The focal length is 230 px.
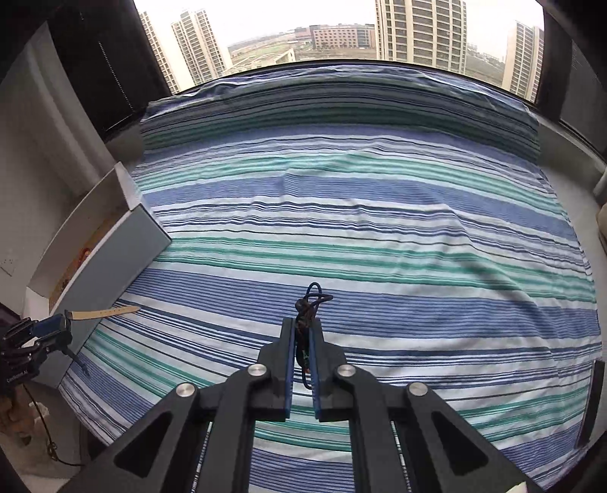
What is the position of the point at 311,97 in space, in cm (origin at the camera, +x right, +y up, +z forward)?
(2.4, 37.5, 43.8)

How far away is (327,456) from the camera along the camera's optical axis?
0.17m

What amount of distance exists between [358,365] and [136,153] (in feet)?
3.10

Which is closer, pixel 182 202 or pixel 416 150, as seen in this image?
pixel 416 150

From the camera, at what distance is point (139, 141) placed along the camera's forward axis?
0.59 metres

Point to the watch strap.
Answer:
[104,313]

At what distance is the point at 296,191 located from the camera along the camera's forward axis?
0.36m

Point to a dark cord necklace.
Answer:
(309, 303)

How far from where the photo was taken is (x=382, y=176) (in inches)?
13.71

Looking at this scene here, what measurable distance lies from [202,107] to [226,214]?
37.7 centimetres

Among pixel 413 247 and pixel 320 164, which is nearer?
pixel 413 247

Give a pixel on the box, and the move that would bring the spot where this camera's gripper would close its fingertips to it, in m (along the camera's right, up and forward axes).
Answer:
(110, 258), offset (-0.303, 0.041, 0.150)

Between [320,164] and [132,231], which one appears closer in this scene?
[132,231]

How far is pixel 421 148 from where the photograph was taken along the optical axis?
37.4cm

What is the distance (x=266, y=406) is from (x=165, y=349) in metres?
0.28

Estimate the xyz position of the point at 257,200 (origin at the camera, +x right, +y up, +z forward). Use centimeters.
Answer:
(-7.0, 9.8, 36.2)

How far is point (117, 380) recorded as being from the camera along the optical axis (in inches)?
9.55

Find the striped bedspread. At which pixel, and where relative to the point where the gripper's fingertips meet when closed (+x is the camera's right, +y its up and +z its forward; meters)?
(379, 212), offset (0.110, 0.105, 0.183)

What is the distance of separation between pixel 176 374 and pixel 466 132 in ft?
2.40

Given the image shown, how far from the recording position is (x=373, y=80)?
37.6cm

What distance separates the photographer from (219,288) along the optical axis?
296 millimetres
